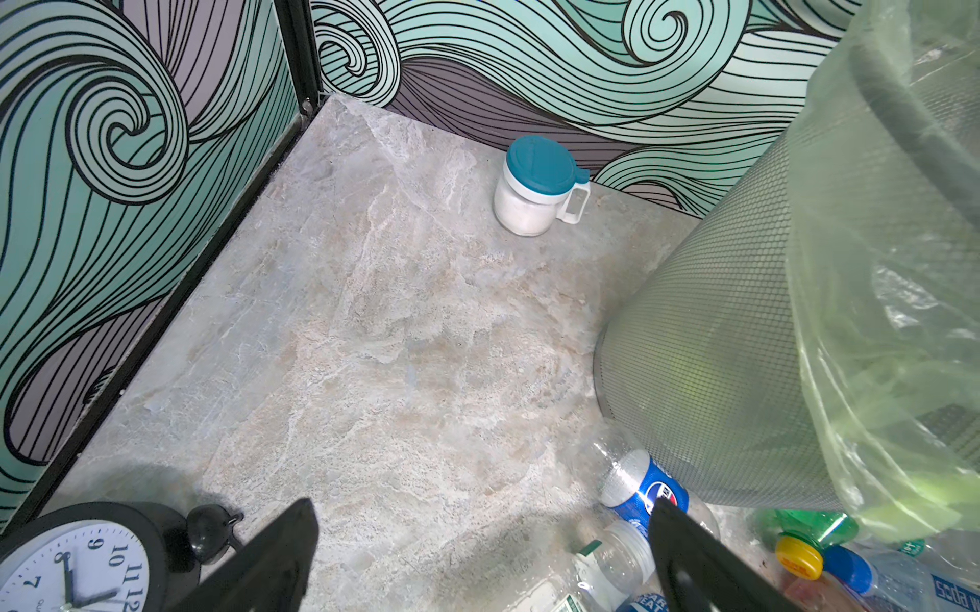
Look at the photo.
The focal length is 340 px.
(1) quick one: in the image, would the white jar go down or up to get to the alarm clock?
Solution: down
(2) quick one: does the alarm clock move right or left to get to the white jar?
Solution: right
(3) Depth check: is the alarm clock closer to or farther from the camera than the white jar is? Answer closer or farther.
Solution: closer
